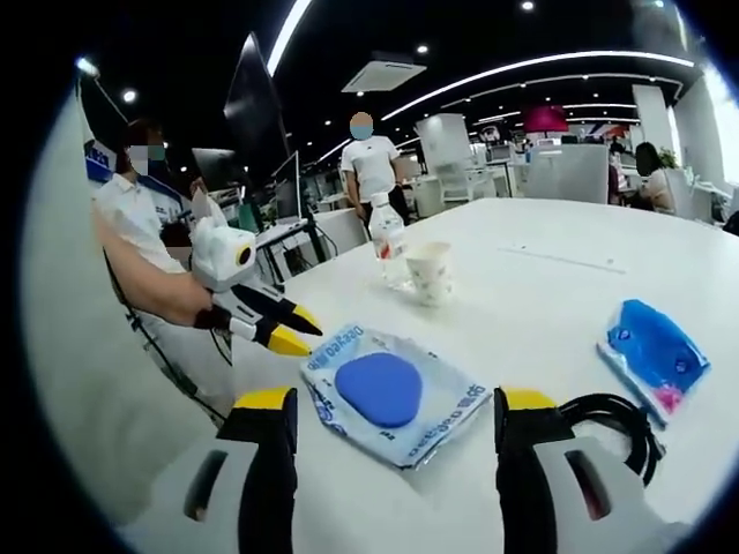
Prompt: Seen from the camera, which is farther off, the surface at x=453, y=255 or the surface at x=346, y=189?
A: the surface at x=346, y=189
B: the surface at x=453, y=255
Response: A: the surface at x=346, y=189

Prompt: At what distance from the camera does the surface at x=345, y=275 appear? Round it.
Response: 2 feet.

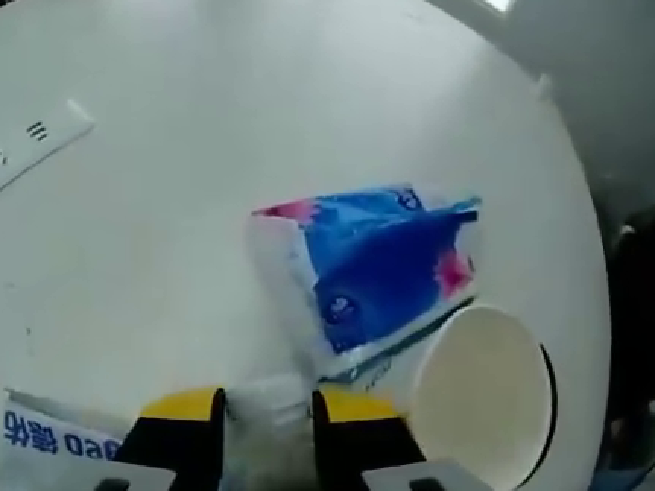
Prompt: Seen from the camera, which is farther off, the surface at x=420, y=248 or the surface at x=240, y=456?
A: the surface at x=240, y=456
B: the surface at x=420, y=248
Response: B: the surface at x=420, y=248

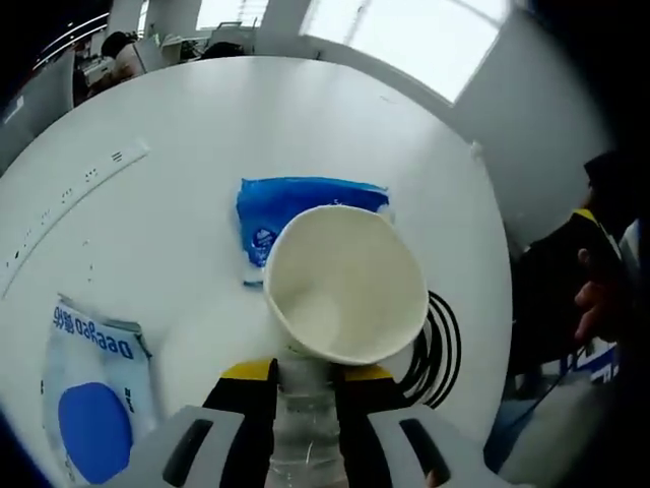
Prompt: Seen from the camera, which is farther off, the surface at x=165, y=189 or the surface at x=264, y=158?
A: the surface at x=165, y=189
B: the surface at x=264, y=158
Response: B: the surface at x=264, y=158

